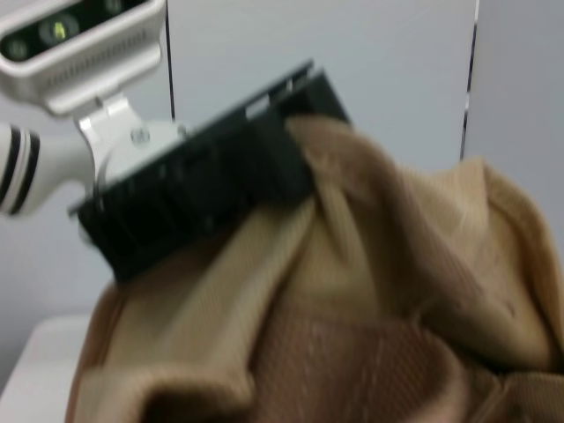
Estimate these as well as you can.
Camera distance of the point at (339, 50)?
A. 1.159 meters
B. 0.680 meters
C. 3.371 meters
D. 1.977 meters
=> B.
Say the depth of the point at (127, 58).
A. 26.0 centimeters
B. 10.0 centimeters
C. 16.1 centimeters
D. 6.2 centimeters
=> A.
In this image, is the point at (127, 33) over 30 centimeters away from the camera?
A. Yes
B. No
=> B.
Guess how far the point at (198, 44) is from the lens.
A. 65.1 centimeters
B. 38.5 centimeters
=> A.
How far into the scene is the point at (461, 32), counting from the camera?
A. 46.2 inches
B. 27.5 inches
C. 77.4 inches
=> B.
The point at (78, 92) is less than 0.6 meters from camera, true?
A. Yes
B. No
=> A.
